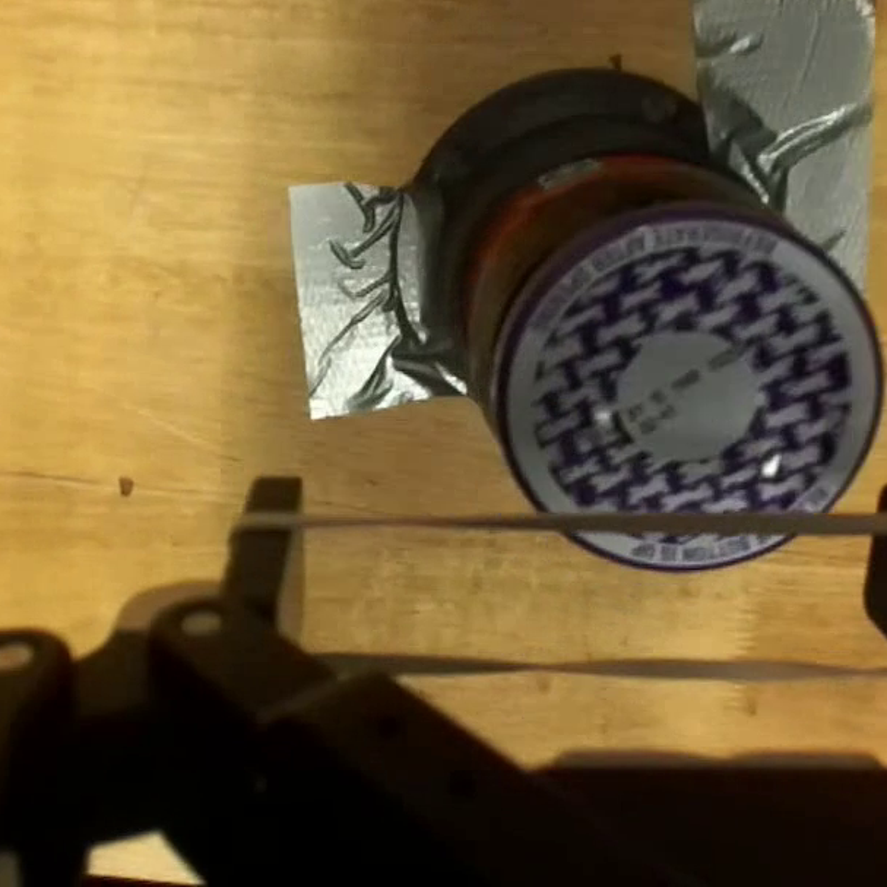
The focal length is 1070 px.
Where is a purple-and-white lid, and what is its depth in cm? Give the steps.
Location: (686, 395)
Edges: (496, 357), (880, 357)
Apparent size = 880 − 496 = 384 px
True size ≈ 6.3 cm
Distance = focal length × true size / apparent size = 1070 × 6.3 / 384 = 17.6 cm
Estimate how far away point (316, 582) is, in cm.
34.5
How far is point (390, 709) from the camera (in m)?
0.093
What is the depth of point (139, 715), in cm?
11.1
